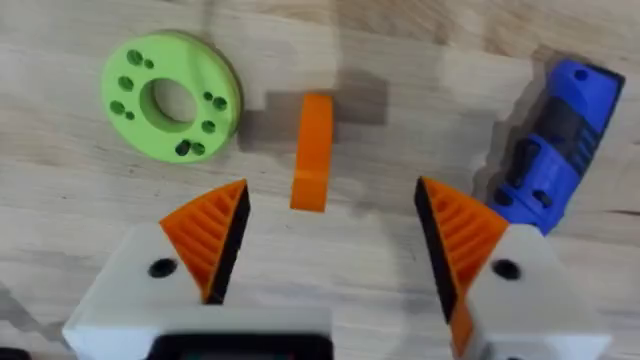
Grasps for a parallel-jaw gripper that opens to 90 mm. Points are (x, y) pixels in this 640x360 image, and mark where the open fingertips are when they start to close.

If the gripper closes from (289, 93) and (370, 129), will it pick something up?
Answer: No

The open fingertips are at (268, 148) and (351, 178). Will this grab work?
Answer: Yes

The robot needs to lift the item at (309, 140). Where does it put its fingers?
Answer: [[278, 150], [348, 158]]

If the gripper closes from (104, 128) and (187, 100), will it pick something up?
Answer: Yes

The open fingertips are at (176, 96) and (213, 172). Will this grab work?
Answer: Yes

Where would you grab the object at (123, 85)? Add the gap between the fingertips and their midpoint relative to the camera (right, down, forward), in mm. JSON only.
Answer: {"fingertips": [[115, 30], [174, 93]], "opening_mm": 52, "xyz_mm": [-121, -76, 248]}

